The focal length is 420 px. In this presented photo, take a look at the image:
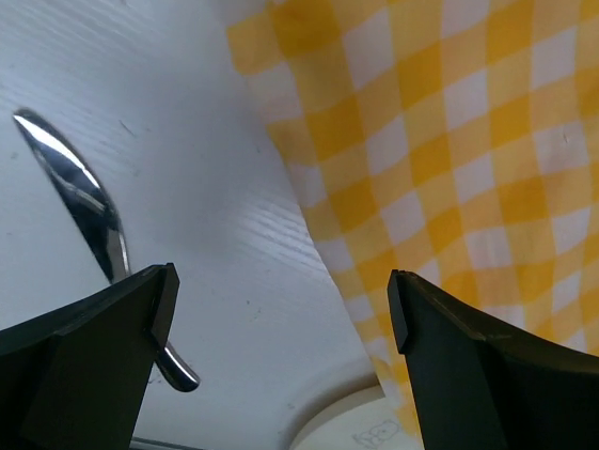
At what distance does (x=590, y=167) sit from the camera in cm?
25.1

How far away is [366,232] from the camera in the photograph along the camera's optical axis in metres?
0.247

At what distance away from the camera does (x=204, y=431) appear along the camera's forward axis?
357mm

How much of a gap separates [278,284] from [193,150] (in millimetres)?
108

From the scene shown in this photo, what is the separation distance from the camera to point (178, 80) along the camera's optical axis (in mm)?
199

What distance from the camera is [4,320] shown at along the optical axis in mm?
256

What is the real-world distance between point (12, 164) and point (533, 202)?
29.6 centimetres

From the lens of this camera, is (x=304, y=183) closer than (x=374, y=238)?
Yes

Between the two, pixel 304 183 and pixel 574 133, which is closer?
pixel 304 183

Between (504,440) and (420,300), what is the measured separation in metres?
0.052

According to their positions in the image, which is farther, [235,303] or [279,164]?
[235,303]

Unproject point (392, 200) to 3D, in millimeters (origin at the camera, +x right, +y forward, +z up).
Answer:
(54, 243, 14)

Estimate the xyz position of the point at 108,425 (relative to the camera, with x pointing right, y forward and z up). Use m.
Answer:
(-0.048, 0.104, -0.051)

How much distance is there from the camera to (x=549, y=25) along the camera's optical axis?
0.210 meters

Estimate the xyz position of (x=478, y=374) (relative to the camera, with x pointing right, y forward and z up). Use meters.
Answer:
(0.035, 0.082, -0.030)

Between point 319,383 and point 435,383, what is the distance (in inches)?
10.05

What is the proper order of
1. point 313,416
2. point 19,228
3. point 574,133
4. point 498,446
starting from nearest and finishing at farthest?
point 498,446, point 19,228, point 574,133, point 313,416

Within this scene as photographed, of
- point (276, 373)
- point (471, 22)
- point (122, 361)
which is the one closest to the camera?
point (122, 361)

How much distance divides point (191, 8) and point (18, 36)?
0.075 meters

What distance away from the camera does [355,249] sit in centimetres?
25.2

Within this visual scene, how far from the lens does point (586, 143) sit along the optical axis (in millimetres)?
249

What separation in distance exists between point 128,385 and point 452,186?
210 mm

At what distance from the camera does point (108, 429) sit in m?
0.104
